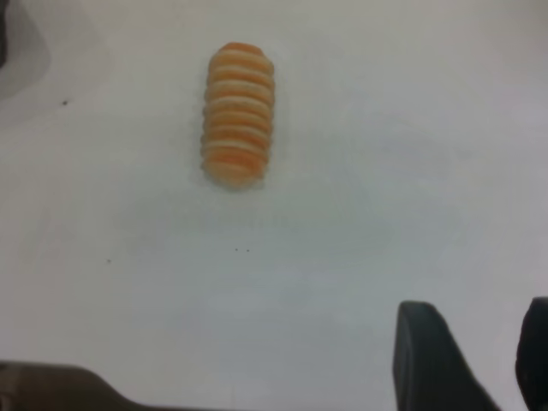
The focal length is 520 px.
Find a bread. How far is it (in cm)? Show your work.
Position in the image: (236, 136)
Edge pixels: (204, 112), (271, 118)
Span in pixels = √((271 − 204)² + (118 − 112)²) = 67 px
True span ≈ 6.1 cm
Depth = focal length × true span / span in pixels = 520 × 6.1 / 67 = 47.3 cm
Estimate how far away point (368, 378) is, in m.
0.396
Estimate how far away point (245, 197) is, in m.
0.463
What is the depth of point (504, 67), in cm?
53.0
